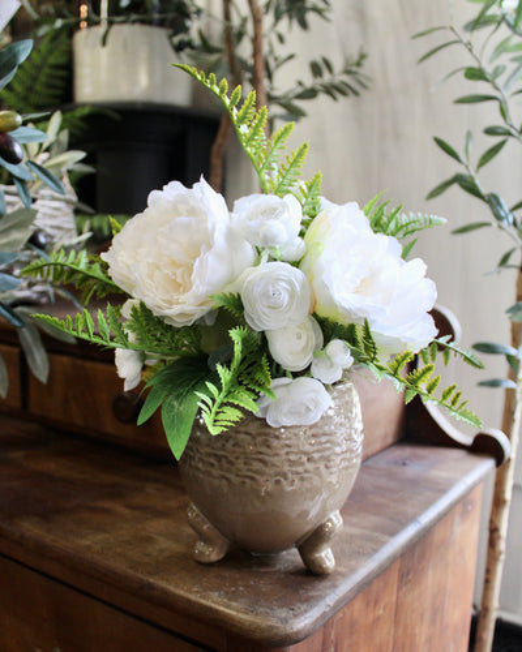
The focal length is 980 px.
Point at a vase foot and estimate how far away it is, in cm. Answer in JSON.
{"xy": [321, 547], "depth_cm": 84.3}
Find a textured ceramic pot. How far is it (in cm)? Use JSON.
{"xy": [274, 483], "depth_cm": 78.4}
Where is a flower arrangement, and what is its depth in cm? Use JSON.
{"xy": [260, 296], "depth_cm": 74.2}
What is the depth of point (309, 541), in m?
0.844
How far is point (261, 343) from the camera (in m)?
0.787
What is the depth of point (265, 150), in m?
0.821
